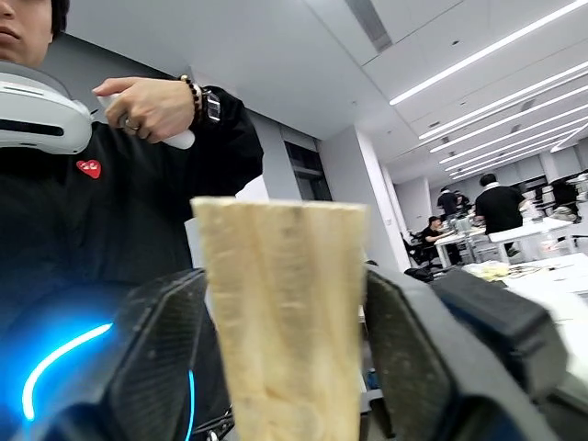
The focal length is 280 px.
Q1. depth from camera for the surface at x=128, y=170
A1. 50.2 centimetres

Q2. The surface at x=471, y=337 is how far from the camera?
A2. 6.2 centimetres

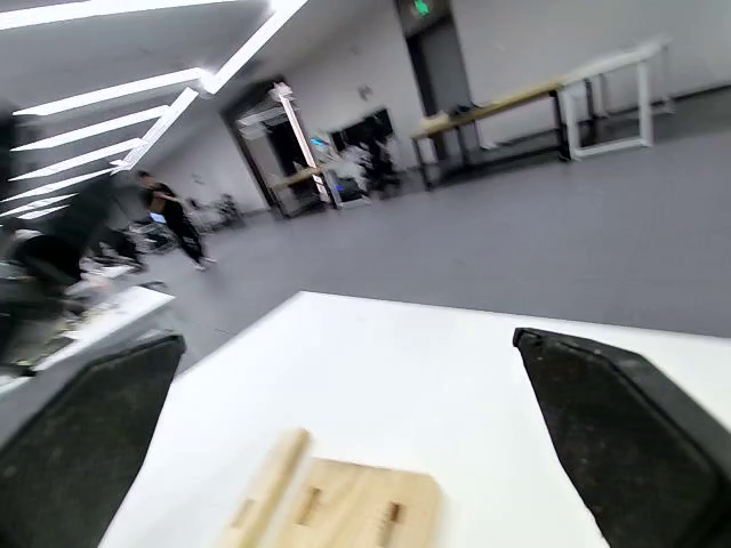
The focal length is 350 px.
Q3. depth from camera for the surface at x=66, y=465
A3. 5.7 centimetres

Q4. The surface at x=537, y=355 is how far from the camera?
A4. 8.7 centimetres

